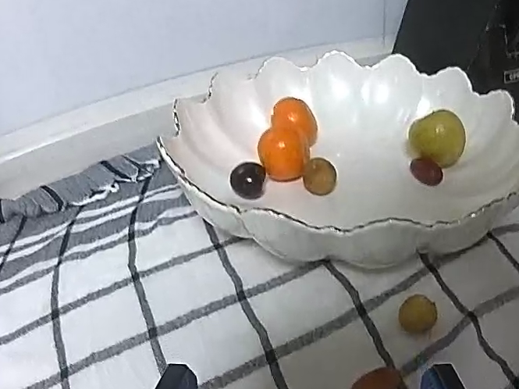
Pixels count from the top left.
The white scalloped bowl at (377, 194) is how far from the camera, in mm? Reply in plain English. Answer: Along the camera's viewing axis, the white scalloped bowl at (377, 194) is 370 millimetres out.
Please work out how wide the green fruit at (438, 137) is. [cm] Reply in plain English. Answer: The width across the green fruit at (438, 137) works out to 5 centimetres.
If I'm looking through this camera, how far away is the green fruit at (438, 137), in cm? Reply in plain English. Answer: Seen from the camera, the green fruit at (438, 137) lies at a depth of 37 centimetres.
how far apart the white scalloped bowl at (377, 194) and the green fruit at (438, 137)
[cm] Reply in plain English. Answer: Going straight from the white scalloped bowl at (377, 194) to the green fruit at (438, 137) covers 7 centimetres.
